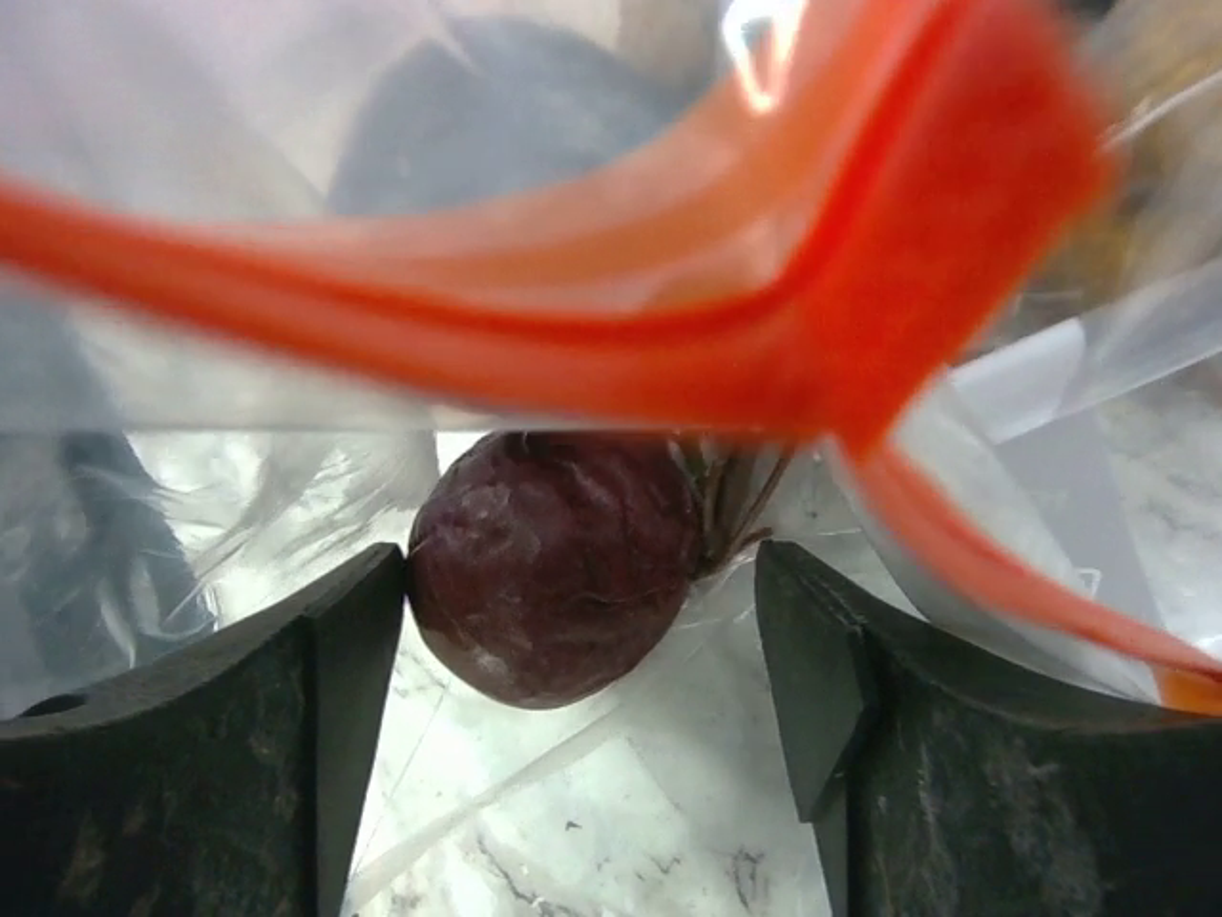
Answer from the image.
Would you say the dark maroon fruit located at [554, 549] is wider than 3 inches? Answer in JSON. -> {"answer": false}
